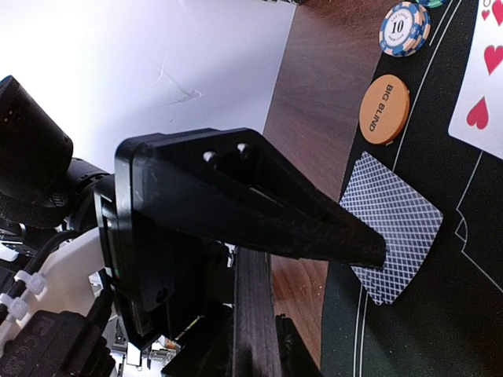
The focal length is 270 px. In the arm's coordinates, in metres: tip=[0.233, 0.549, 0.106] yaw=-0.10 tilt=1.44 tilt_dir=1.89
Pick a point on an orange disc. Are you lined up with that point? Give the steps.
Orange disc: at (385, 107)
Going straight down, the gripper lands at: (412, 320)
Gap right in the picture: about 0.045 m, ignoring height (the point only appears left of the landing spot because of the viewpoint)
Gap up in the picture: about 0.120 m
Picture right, in the arm's axes = (cos(yaw), sin(yaw)) = (cos(-0.10), sin(-0.10)) = (0.995, -0.100)
Picture up, in the arm's axes = (-sin(yaw), cos(yaw)) = (0.100, 0.995)
Move = gap right * picture right + gap up * picture up = 0.045 * (0.995, -0.100) + 0.120 * (0.100, 0.995) = (0.057, 0.115) m
Target = tip + move = (0.233, 0.549) + (0.057, 0.115) = (0.290, 0.664) m
Length of the move = sqrt(0.057^2 + 0.115^2) = 0.128 m
Lined up (within 0.02 m)? 0.128 >= 0.02, so no
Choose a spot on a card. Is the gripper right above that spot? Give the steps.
Card: at (477, 117)
Going straight down, the gripper lands at: (412, 320)
Gap right in the picture: about 0.084 m
Gap up in the picture: about 0.063 m
Picture right, in the arm's axes = (cos(yaw), sin(yaw)) = (cos(-0.10), sin(-0.10)) = (0.995, -0.100)
Picture up, in the arm's axes = (-sin(yaw), cos(yaw)) = (0.100, 0.995)
Move = gap right * picture right + gap up * picture up = 0.084 * (0.995, -0.100) + 0.063 * (0.100, 0.995) = (0.090, 0.054) m
Target = tip + move = (0.233, 0.549) + (0.090, 0.054) = (0.323, 0.603) m
Length of the move = sqrt(0.090^2 + 0.054^2) = 0.105 m
Lined up (within 0.02 m)? 0.105 >= 0.02, so no
